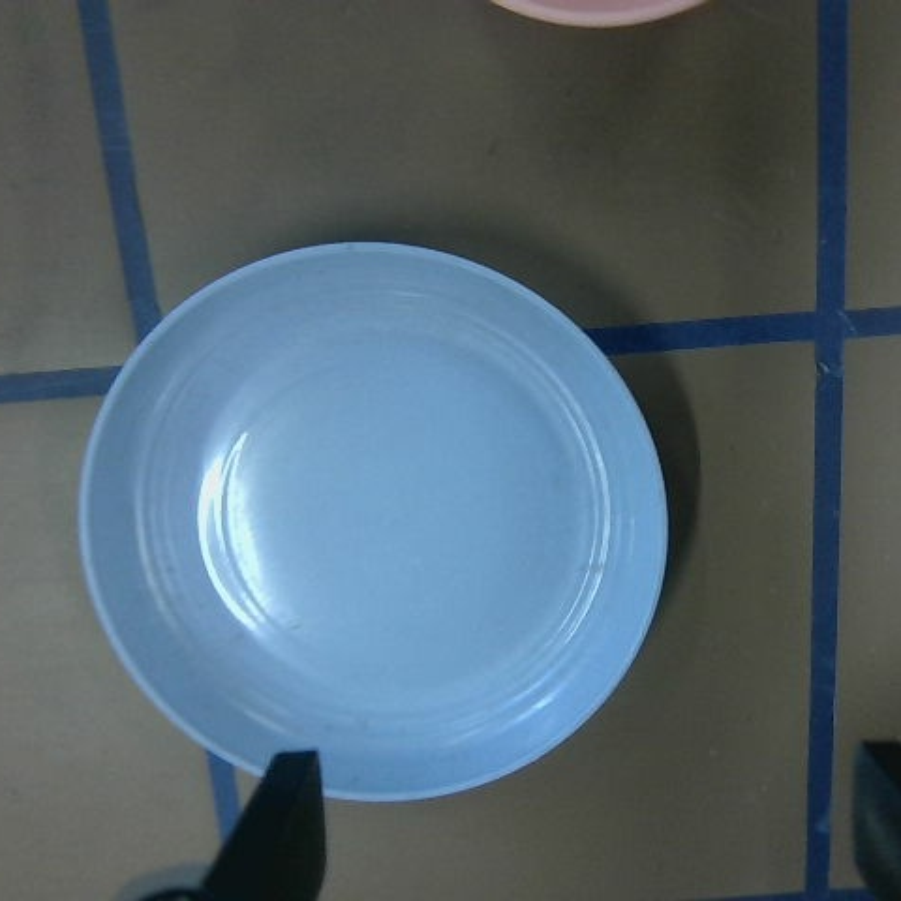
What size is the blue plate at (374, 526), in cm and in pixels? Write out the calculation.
True span ≈ 19.9 cm
Edge pixels: (81, 521), (665, 521)
Span in the image = 665 - 81 = 584 px
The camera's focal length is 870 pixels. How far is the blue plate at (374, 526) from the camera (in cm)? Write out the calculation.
Distance from the camera = focal length × true span / span in the image = 870 × 19.9 / 584 = 29.6 cm
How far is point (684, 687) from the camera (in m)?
0.338
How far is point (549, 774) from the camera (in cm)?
34.6
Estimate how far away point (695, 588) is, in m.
0.328
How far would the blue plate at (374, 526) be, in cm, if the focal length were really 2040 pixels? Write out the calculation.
Distance from the camera = focal length × true span / span in the image = 2040 × 19.9 / 584 = 69.5 cm
